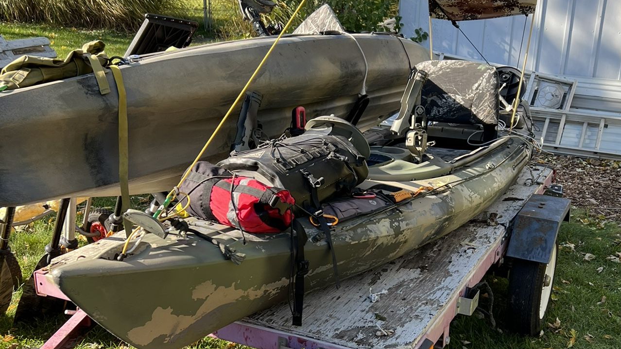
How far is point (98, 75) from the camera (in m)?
3.307
